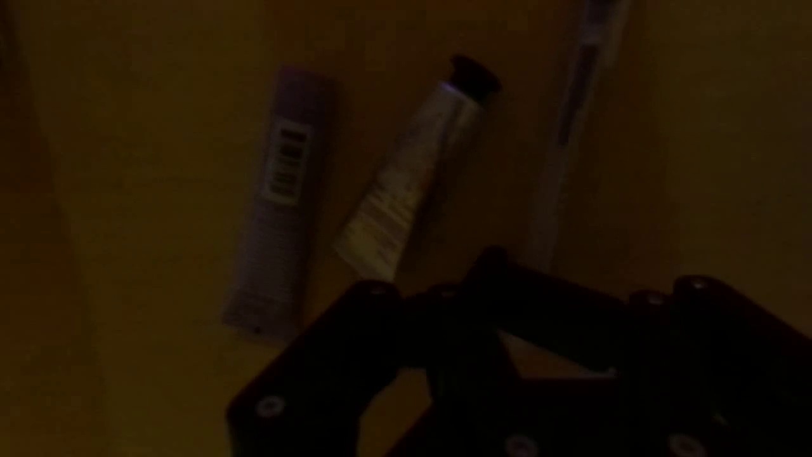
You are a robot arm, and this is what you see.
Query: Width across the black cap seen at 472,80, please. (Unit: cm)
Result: About 1.0 centimetres.
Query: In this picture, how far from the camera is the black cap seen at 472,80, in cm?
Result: About 14.4 centimetres.
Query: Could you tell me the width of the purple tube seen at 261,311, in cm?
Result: About 2.1 centimetres.
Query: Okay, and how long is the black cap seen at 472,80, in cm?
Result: About 1.5 centimetres.
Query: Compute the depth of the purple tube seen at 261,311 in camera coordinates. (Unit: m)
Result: About 0.165 metres.
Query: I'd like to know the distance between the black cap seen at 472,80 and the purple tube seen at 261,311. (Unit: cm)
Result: About 10.7 centimetres.
